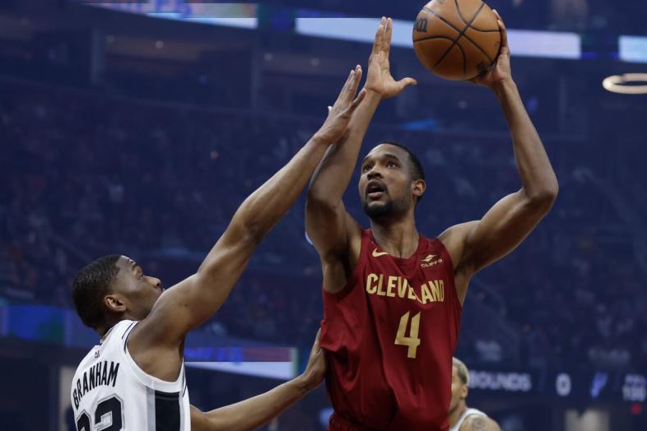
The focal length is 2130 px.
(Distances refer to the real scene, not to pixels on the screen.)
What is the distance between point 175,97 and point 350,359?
46.9 m

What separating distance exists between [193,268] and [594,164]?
17472 millimetres

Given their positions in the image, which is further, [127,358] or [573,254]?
[573,254]

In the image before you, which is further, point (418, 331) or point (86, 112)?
point (86, 112)

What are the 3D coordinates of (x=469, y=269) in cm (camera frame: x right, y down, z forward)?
(62, 23, 901)

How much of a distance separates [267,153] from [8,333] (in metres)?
17.8

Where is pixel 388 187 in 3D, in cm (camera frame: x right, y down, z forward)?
(27, -11, 871)

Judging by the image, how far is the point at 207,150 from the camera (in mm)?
54396

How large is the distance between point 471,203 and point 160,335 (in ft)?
162

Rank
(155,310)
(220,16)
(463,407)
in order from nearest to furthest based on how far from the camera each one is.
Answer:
(155,310) < (463,407) < (220,16)

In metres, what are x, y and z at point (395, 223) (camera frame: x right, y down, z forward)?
(0.30, 0.03, 8.86)

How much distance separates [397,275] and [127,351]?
1.28 metres

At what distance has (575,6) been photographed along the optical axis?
2505 inches

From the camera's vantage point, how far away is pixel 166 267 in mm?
46876

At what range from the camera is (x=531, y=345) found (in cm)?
5031

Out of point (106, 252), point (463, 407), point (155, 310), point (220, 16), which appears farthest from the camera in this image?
point (220, 16)

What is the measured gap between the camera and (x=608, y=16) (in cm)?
6309

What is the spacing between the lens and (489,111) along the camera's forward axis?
6320 cm

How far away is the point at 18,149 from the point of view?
47.2 metres

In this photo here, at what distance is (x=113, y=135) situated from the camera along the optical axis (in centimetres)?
5193

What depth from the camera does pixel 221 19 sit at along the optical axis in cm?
5636

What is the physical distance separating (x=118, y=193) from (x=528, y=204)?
41288mm

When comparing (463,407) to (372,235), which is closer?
(372,235)
